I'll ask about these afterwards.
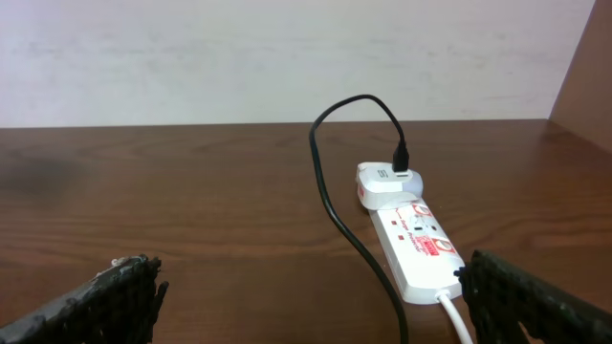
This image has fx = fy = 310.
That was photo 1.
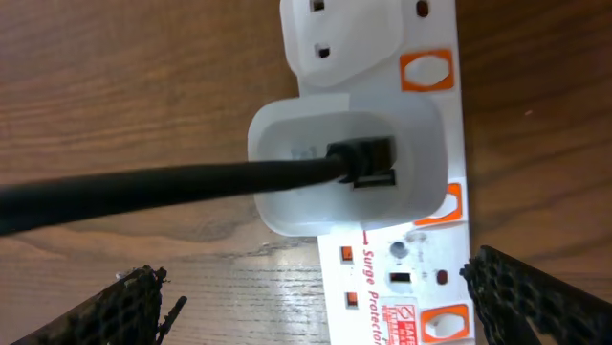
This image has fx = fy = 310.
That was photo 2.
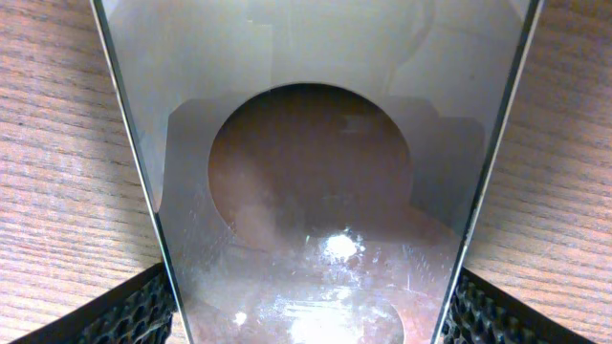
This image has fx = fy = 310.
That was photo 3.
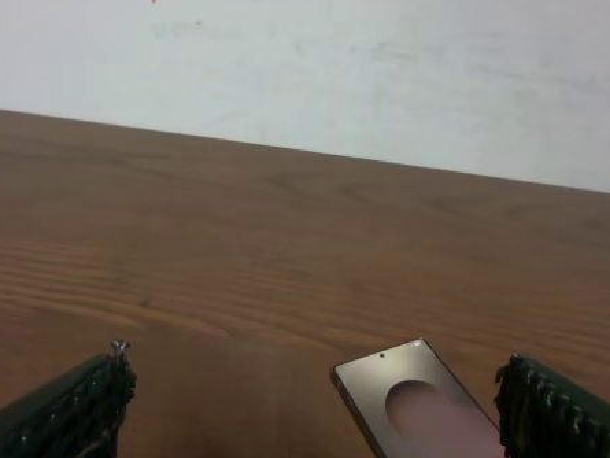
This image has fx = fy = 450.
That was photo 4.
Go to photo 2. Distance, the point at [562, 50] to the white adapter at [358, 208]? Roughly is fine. 112 millimeters.
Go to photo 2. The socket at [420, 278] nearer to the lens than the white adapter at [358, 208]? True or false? False.
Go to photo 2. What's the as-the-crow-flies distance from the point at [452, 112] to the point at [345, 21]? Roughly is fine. 55 millimeters.
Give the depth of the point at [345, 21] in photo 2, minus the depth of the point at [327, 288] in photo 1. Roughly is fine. -166 millimeters.
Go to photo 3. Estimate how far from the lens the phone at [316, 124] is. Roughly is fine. 67 millimeters.
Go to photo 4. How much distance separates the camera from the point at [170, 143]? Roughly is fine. 585 millimeters.
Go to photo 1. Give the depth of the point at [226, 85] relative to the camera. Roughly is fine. 579 millimeters.
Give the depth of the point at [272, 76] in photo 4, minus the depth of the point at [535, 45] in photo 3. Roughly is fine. 503 millimeters.
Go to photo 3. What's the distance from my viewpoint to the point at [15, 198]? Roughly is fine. 83 millimeters.
